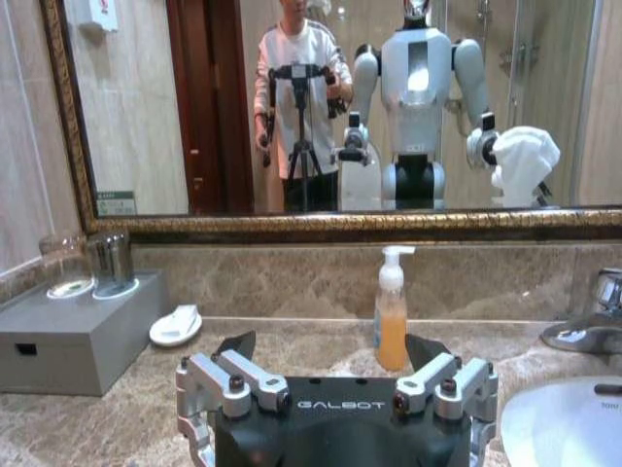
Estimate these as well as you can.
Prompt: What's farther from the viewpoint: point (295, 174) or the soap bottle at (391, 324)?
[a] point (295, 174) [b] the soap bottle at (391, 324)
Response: [a] point (295, 174)

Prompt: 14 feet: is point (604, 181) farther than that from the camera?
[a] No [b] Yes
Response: [a] No

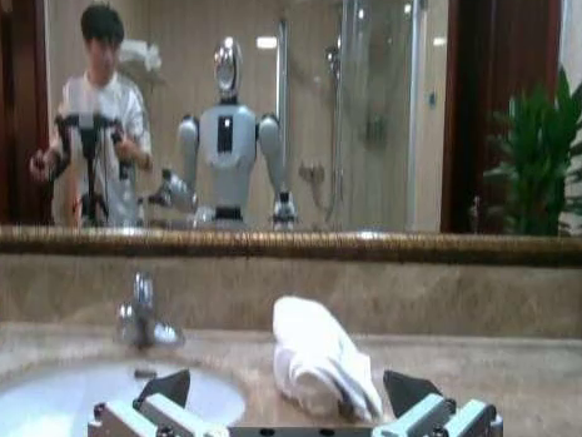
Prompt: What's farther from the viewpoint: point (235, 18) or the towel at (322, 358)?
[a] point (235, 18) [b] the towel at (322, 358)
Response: [a] point (235, 18)

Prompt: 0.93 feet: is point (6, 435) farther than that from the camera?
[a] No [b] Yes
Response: [b] Yes

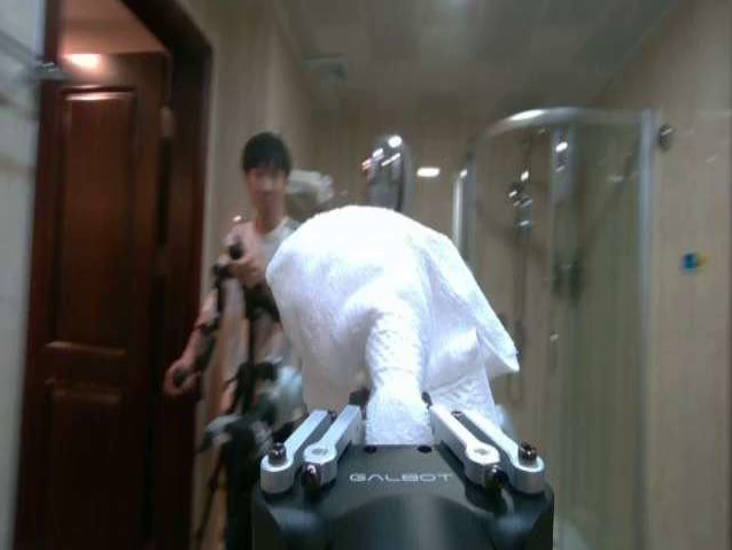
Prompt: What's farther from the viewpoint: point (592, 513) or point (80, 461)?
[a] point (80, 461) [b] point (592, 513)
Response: [b] point (592, 513)

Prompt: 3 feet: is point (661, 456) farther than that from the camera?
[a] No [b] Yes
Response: [b] Yes

